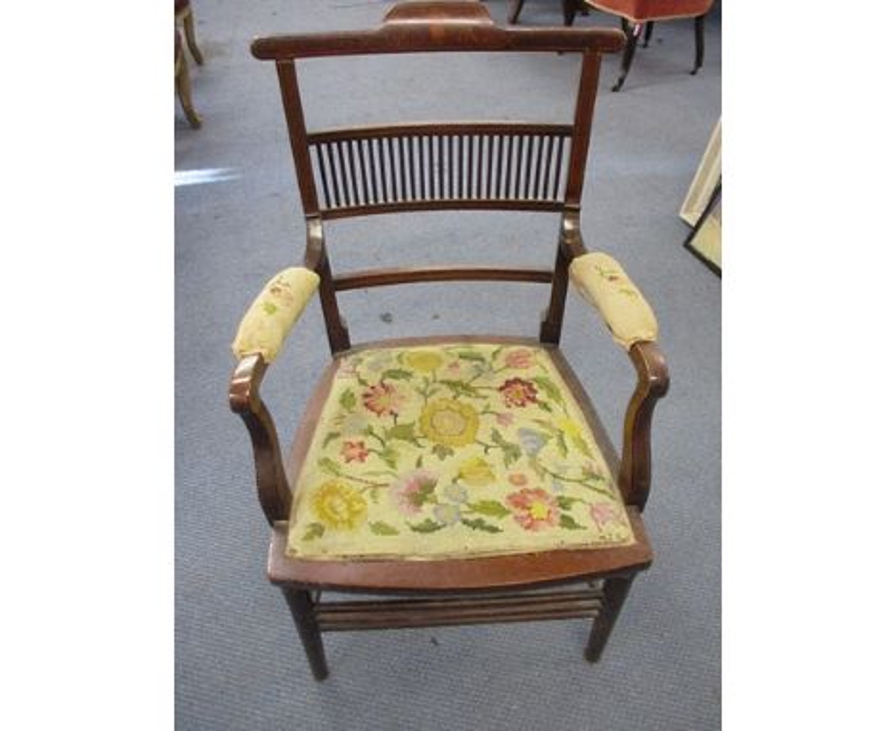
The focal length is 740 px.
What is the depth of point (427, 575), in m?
0.97
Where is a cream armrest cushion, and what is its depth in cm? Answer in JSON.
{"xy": [274, 312], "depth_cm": 99.5}
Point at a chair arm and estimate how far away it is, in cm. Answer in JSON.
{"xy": [642, 356], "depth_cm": 95.5}
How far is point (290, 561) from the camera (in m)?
0.97
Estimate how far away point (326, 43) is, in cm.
100.1
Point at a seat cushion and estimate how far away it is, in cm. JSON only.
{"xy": [452, 458], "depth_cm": 108.7}
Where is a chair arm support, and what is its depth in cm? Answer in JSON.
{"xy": [261, 437], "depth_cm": 94.4}
